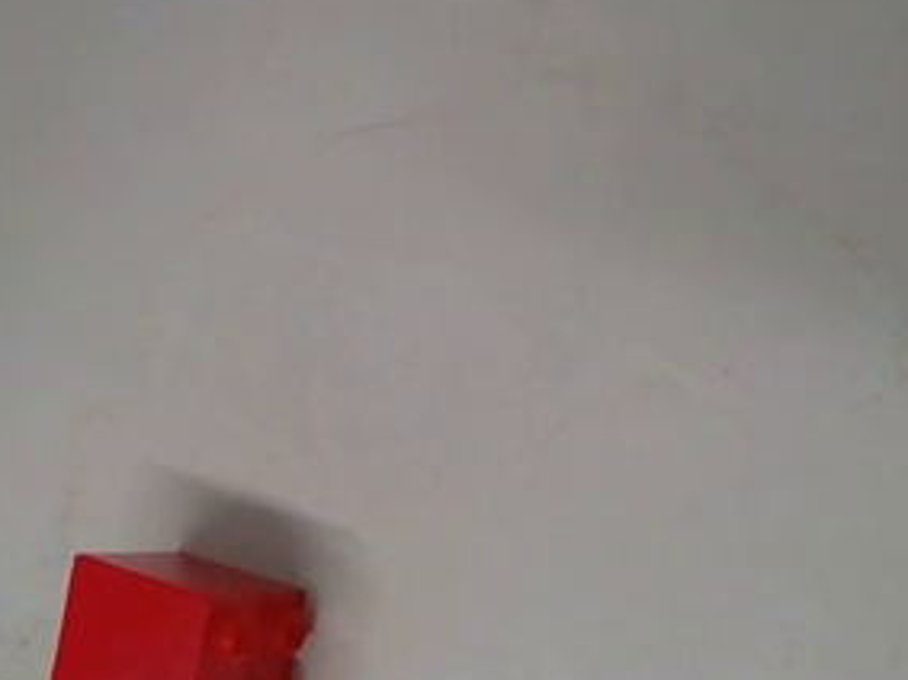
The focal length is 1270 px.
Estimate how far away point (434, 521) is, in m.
0.256
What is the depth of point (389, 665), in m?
0.256
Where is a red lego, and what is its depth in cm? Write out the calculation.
Position in the image: (178, 646)
Opposite edges: (63, 631), (296, 678)
Size in the image = √((296 - 63)² + (678 - 631)²) = 238 px
True size ≈ 4.9 cm
Depth = focal length × true size / size in the image = 1270 × 4.9 / 238 = 26.1 cm
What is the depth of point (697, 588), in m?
0.226
